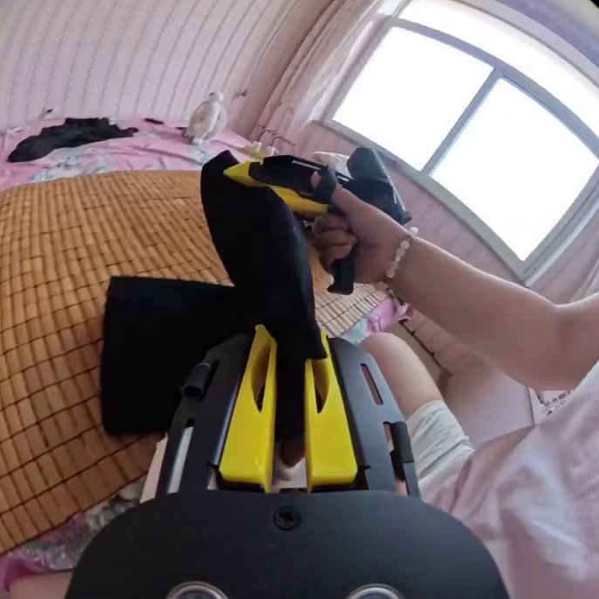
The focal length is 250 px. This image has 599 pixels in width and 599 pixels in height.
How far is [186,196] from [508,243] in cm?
238.2

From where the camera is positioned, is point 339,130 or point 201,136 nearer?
point 201,136

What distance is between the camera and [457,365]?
2.050m

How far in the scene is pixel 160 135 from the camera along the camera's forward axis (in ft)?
4.373

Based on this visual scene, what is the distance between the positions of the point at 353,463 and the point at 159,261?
66.8 centimetres

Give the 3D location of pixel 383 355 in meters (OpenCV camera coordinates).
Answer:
(0.205, 0.133, 0.573)

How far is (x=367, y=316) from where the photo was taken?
0.835 meters

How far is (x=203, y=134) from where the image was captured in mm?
1392

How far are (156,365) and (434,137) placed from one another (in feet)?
8.784

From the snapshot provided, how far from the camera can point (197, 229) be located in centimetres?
75.8

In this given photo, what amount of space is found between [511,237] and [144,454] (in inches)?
102.78

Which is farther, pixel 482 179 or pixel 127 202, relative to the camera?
pixel 482 179

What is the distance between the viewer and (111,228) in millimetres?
578

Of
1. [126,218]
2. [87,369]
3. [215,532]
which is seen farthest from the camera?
[126,218]

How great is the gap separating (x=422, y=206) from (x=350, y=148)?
925mm

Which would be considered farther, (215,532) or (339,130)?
(339,130)

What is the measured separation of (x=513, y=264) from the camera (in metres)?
1.615

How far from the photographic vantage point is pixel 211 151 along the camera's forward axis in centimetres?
143.0

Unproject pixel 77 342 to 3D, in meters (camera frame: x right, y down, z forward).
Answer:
(-0.401, 0.067, 0.331)

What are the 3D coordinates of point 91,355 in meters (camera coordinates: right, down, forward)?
(-0.366, 0.088, 0.333)

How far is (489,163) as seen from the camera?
162.2 cm

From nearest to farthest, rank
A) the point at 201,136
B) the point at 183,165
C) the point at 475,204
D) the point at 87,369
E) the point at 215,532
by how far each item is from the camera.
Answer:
the point at 215,532 < the point at 87,369 < the point at 183,165 < the point at 201,136 < the point at 475,204

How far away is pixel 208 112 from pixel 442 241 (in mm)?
2069
